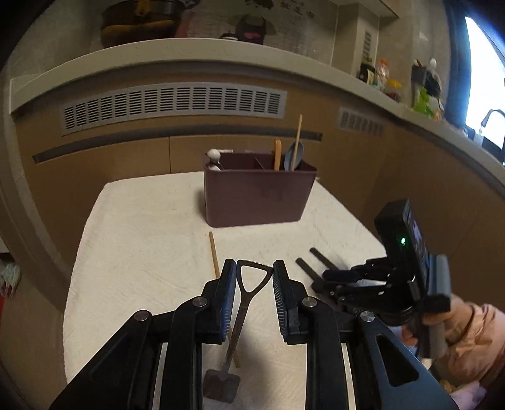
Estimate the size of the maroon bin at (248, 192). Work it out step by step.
True size ≈ 17.7 cm
Edges: (204, 191), (312, 185)
Size in the image = sqrt((312 - 204)^2 + (191 - 185)^2) = 108 px
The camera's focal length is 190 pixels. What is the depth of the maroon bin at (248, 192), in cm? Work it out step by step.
Depth = focal length * true size / size in the image = 190 * 17.7 / 108 = 31.1 cm
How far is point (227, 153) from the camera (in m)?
0.327
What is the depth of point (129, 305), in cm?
18.3
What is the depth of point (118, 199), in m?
0.338
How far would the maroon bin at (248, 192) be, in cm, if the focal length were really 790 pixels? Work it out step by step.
Depth = focal length * true size / size in the image = 790 * 17.7 / 108 = 129.5 cm
